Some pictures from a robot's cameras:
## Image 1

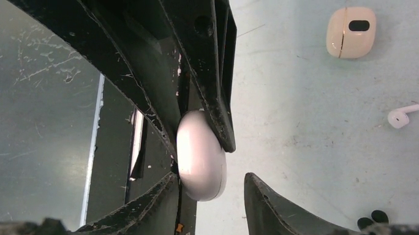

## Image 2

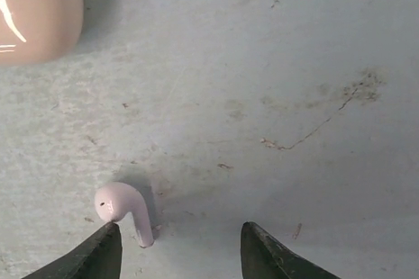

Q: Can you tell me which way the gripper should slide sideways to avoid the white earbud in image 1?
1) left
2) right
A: 1)
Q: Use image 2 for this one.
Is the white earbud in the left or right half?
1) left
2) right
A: 1)
